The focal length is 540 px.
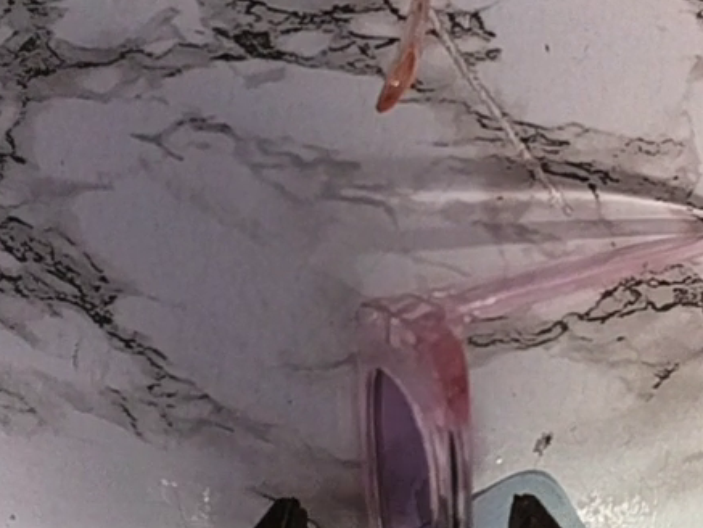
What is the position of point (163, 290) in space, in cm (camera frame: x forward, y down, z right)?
(10.1, 0.5, -3.6)

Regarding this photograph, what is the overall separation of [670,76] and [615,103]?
0.02 m

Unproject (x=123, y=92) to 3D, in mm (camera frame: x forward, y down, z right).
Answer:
(97, -33, -45)

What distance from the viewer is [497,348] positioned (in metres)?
0.10

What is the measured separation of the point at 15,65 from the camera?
0.311ft

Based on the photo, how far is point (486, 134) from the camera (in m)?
0.10

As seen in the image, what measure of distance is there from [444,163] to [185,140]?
1.94 inches

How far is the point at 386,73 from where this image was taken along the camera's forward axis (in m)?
0.10

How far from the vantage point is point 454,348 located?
0.341 feet

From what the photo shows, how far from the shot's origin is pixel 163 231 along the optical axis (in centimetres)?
10.0

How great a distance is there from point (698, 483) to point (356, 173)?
0.11 m

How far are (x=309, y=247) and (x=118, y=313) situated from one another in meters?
0.04

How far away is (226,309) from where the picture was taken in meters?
0.10

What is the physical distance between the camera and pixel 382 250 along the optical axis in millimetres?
102

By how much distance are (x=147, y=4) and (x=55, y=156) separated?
0.116 ft

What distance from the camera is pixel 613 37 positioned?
0.10m

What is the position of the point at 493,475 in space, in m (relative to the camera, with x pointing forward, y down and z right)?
(0.107, 0.045, 0.029)

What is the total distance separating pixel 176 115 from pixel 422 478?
0.284ft
